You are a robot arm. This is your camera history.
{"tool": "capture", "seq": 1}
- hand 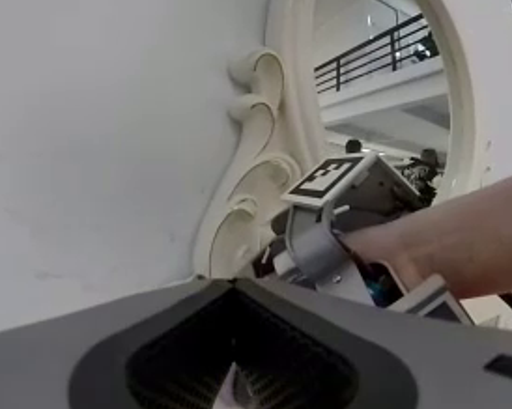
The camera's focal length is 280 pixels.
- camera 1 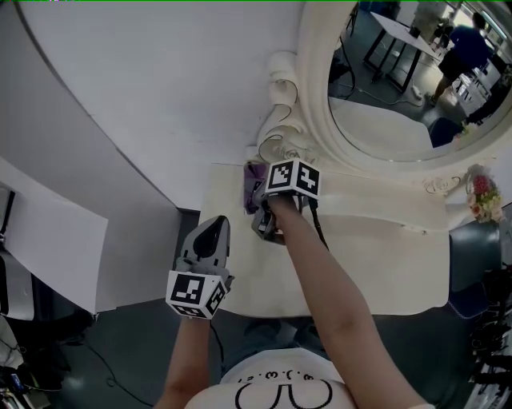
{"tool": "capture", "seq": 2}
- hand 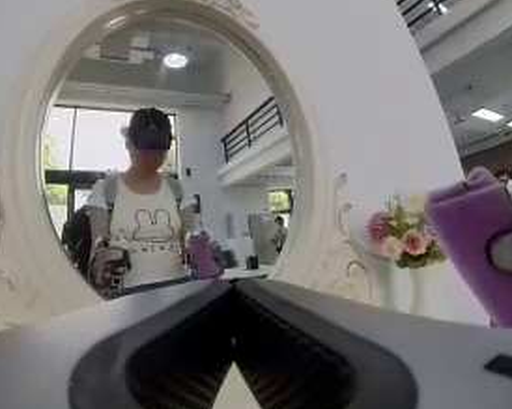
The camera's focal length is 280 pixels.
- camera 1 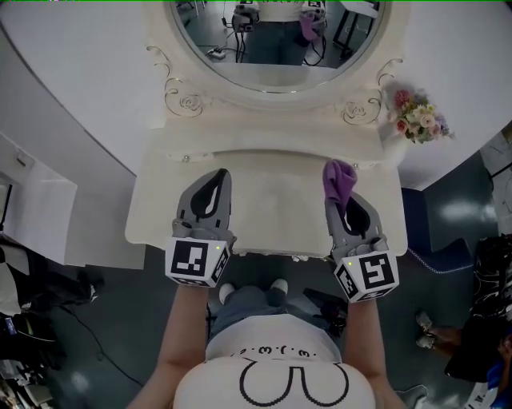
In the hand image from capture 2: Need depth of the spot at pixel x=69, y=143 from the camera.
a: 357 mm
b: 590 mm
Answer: a
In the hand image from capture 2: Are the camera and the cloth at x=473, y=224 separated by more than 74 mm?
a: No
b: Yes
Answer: b
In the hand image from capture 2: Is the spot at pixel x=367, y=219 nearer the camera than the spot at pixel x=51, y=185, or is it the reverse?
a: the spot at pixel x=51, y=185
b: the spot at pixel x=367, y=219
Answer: a
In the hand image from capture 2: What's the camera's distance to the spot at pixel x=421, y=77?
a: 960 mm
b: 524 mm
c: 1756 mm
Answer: a
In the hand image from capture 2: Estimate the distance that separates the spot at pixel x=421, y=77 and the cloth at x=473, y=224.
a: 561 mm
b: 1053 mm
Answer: b
